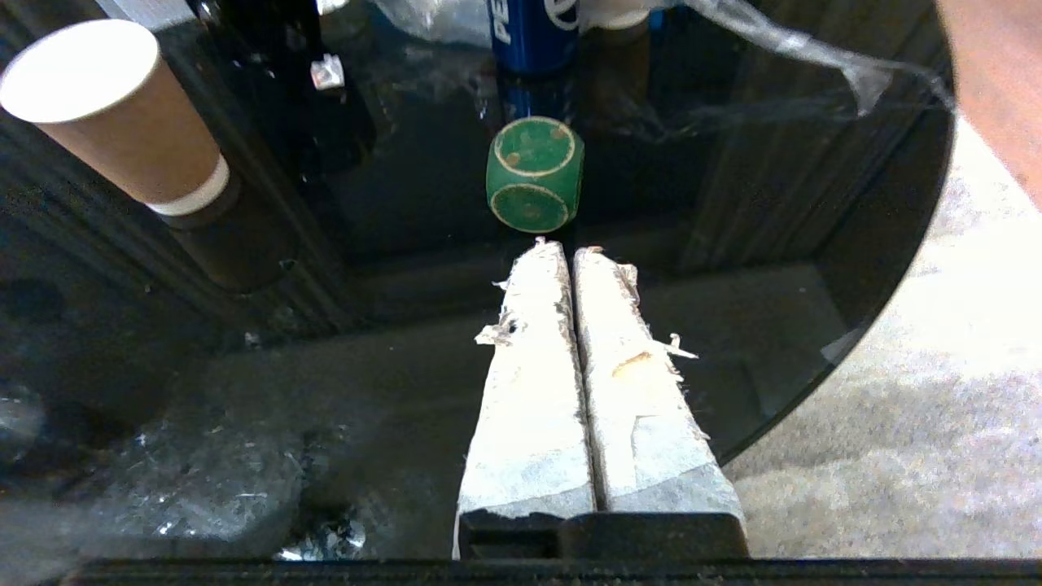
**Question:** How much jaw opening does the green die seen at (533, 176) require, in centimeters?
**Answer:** 5.3 centimeters.

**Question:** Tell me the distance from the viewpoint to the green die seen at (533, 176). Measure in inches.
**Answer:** 11.1 inches.

